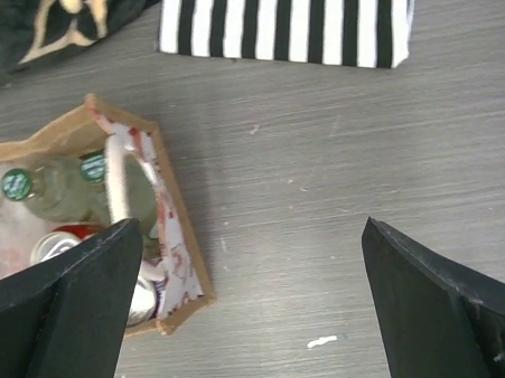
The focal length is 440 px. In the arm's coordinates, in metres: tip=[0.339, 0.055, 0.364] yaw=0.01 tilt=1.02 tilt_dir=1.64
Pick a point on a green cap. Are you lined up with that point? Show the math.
Green cap: pixel (15, 183)
Going straight down, the gripper lands at: (289, 234)
Gap right in the image ≈ -0.214 m
Gap up in the image ≈ 0.040 m
Image right, in the arm's axes = (cos(yaw), sin(yaw)) = (cos(0.01), sin(0.01)) = (1.000, 0.010)
Image up, in the arm's axes = (-sin(yaw), cos(yaw)) = (-0.010, 1.000)
Move = gap right × image right + gap up × image up = -0.214 × (1.000, 0.010) + 0.040 × (-0.010, 1.000) = (-0.214, 0.038) m
Goal = tip + move = (0.339, 0.055) + (-0.214, 0.038) = (0.125, 0.093) m
Length of the move = √((-0.214)² + 0.038²) = 0.217 m
Lined up (within 0.02 m)? 0.217 ≥ 0.02, so no
